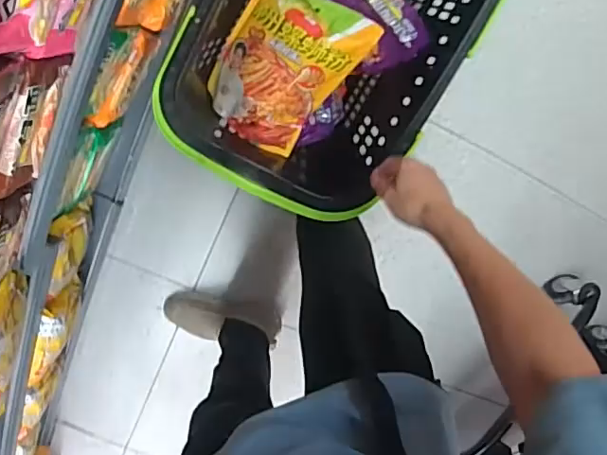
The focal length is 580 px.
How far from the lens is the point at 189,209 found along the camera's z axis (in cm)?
130.7

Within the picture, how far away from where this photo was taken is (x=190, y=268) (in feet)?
4.494

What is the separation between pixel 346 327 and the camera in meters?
0.648

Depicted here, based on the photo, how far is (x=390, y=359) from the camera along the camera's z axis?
60.3 centimetres

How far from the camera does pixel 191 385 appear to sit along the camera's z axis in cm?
148.9

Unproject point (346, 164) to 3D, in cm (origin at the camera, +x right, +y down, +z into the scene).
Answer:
(7.0, -10.2, 92.8)

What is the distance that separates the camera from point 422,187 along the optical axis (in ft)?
2.070

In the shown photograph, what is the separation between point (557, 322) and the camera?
17.20 inches

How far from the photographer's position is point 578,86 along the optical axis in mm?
1242

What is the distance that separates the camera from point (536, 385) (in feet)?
1.347
